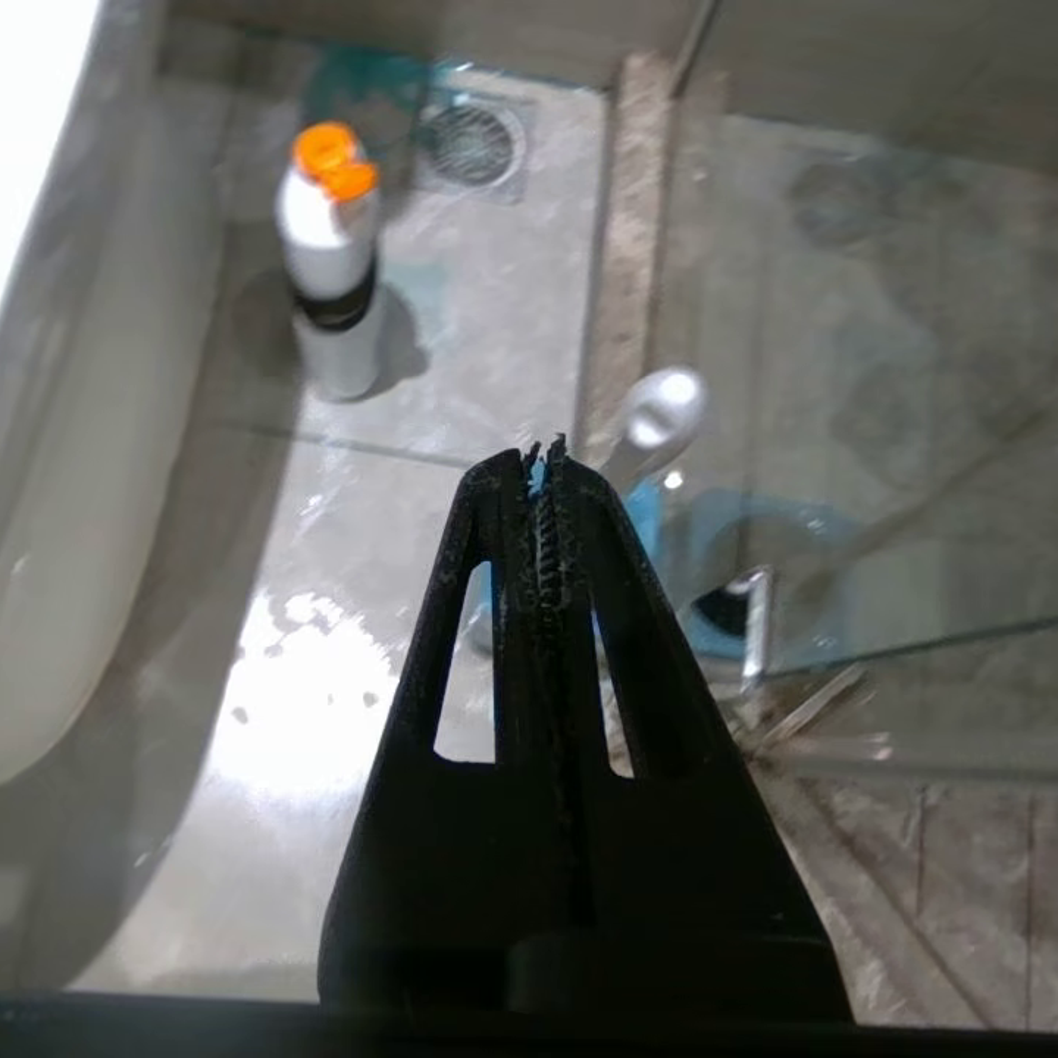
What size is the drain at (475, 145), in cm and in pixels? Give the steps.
True span ~ 8.1 cm
Edges: (425, 145), (517, 145)
Apparent span = 517 - 425 = 92 px
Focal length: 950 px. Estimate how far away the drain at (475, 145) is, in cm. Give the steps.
Distance from the camera = focal length * true span / apparent span = 950 * 8.1 / 92 = 83.6 cm
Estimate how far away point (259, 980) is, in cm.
65.6
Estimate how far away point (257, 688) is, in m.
0.704
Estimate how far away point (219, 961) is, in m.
0.660
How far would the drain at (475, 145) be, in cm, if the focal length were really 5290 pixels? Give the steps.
Distance from the camera = focal length * true span / apparent span = 5290 * 8.1 / 92 = 465.8 cm
